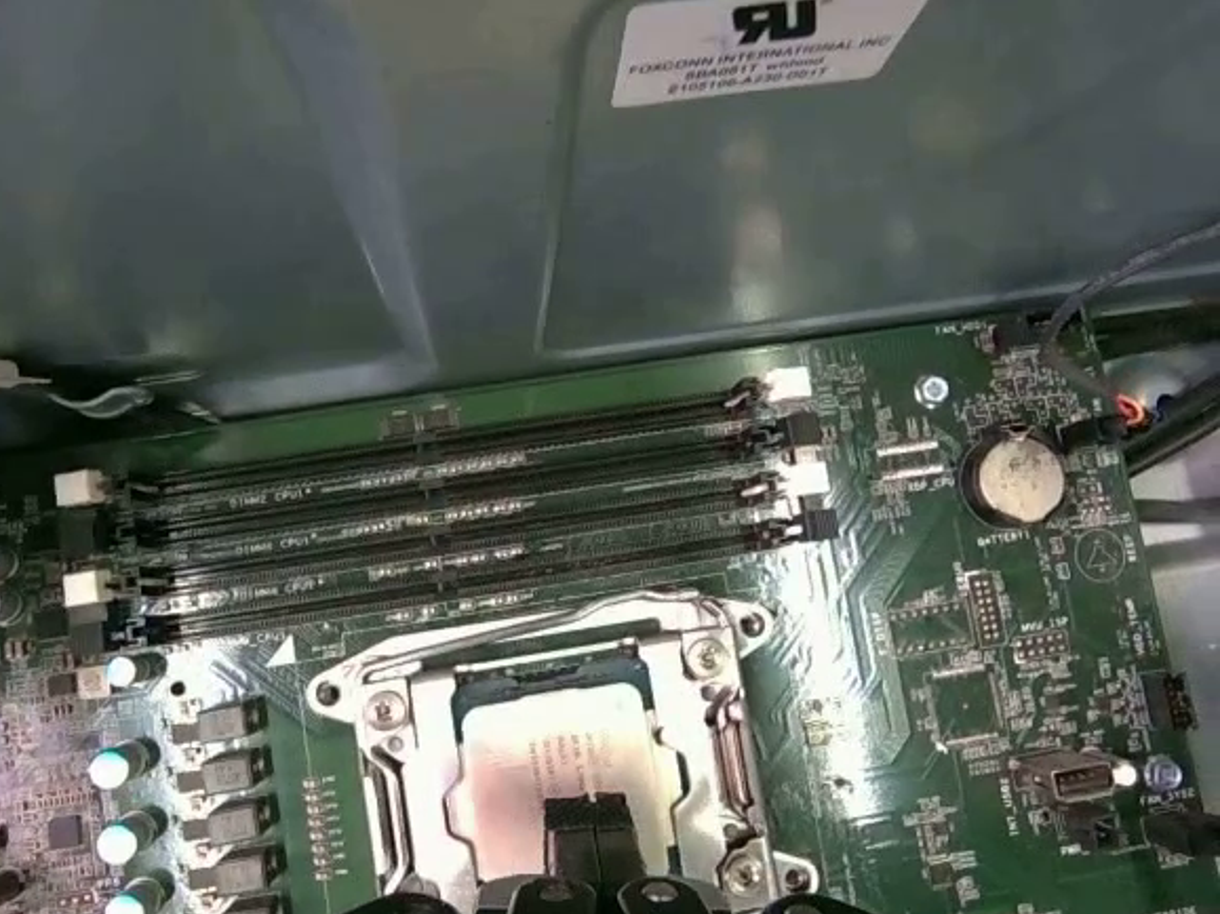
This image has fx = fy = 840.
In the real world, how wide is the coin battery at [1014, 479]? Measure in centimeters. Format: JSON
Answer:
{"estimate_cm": 2.3}
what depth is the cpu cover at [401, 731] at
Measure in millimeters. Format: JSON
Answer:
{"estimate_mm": 177}
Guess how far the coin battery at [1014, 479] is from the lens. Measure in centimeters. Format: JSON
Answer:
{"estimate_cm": 18.8}
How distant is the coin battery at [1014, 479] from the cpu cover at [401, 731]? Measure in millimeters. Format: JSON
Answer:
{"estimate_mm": 147}
